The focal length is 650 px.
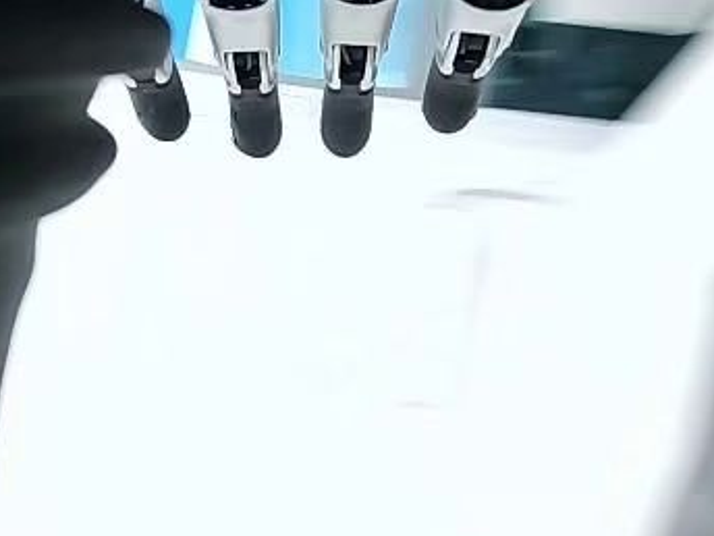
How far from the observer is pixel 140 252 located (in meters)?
0.843

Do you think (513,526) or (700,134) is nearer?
(700,134)

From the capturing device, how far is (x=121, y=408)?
32.50 inches

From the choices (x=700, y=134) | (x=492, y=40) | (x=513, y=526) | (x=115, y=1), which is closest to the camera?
(x=115, y=1)

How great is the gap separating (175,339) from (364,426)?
0.262 metres

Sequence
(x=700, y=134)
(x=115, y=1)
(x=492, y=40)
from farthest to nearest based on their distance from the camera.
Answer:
(x=700, y=134) > (x=492, y=40) > (x=115, y=1)

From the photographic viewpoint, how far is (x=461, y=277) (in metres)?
0.784

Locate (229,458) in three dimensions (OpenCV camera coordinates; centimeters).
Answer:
(-15.8, 23.4, 80.5)

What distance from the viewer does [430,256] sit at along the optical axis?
0.764 m

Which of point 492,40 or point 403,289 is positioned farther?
point 403,289

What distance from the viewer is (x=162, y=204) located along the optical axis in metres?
0.846

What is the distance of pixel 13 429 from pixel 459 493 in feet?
1.879

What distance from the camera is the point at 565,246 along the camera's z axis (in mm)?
769

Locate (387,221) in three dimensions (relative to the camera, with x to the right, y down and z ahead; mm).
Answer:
(36, -57, 801)

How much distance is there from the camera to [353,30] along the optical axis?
13.4 cm

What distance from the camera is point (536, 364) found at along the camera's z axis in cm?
76.5

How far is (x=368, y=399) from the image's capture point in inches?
31.06

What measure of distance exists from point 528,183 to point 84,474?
2.160 feet

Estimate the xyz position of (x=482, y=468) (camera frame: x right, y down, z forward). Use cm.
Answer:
(13.9, 22.5, 76.6)

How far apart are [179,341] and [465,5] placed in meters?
0.757

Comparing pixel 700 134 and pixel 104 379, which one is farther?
pixel 104 379

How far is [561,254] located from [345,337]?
267 mm

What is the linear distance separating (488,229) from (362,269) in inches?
6.15
